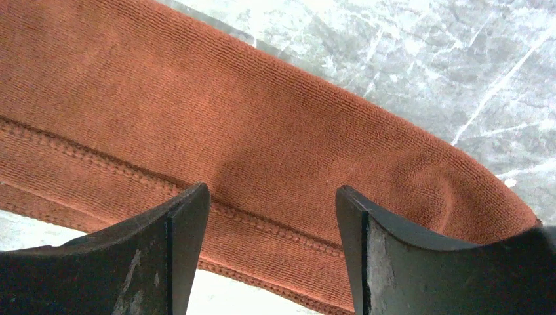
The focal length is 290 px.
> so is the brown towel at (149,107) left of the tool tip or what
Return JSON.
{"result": true}
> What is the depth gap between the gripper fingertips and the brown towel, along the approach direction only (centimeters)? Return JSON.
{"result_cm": 3.8}
